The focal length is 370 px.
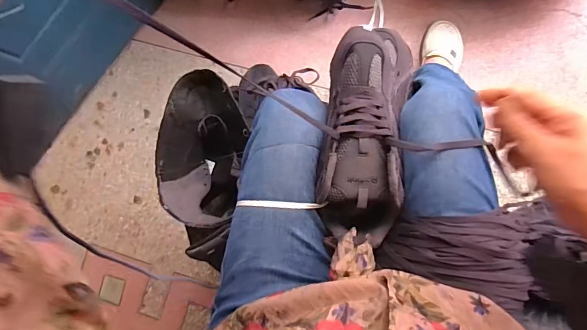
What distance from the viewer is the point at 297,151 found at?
0.452 meters

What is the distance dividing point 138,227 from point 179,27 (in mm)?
514

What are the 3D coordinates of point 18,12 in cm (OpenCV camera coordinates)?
(-50.9, -28.2, 68.3)

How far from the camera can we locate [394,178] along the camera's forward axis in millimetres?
414

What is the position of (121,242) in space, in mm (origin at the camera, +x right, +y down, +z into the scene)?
(-435, 196, 945)

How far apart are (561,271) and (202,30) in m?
0.883

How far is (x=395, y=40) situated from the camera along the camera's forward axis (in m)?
0.500

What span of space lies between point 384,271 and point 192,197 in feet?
1.146

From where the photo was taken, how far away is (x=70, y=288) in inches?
10.68

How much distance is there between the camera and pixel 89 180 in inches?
38.08

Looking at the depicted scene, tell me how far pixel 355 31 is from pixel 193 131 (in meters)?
0.305

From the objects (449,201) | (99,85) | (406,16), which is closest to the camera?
(449,201)

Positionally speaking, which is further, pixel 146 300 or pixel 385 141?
pixel 146 300

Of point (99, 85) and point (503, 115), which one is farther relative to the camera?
point (99, 85)

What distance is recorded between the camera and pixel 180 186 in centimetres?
58.4

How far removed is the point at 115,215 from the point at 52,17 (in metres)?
0.475

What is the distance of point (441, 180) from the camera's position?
0.417 metres

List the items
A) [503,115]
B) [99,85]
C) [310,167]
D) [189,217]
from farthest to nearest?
1. [99,85]
2. [189,217]
3. [310,167]
4. [503,115]

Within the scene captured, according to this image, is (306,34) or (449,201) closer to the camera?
(449,201)

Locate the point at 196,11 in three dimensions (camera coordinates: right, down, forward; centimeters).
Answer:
(-24.6, -38.7, 93.4)

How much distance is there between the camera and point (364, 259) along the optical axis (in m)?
0.365

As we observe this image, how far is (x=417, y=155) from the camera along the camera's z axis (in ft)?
1.420

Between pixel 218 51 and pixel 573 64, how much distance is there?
0.814 metres
